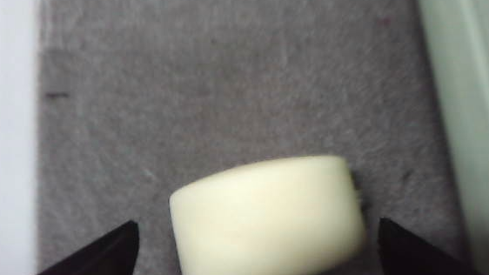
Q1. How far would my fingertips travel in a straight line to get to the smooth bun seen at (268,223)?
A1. about 1.0 centimeters

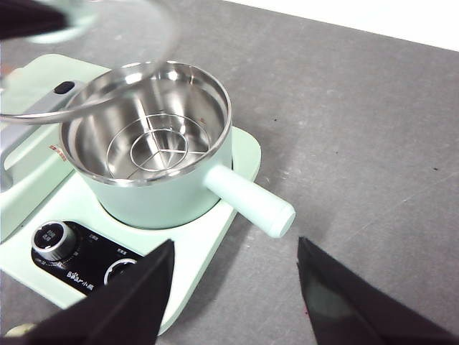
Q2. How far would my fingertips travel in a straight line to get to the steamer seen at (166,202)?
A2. about 17.5 centimeters

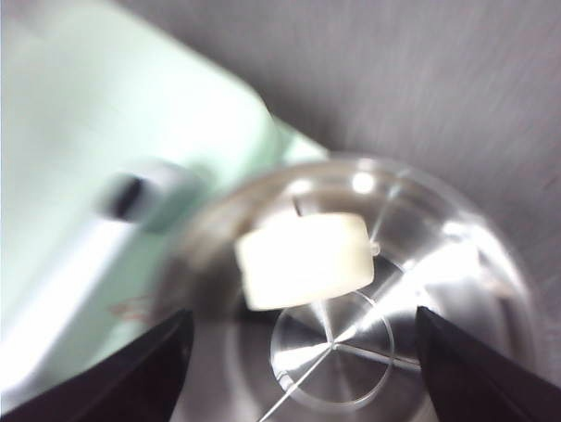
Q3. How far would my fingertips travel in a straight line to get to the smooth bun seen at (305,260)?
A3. about 4.7 centimeters

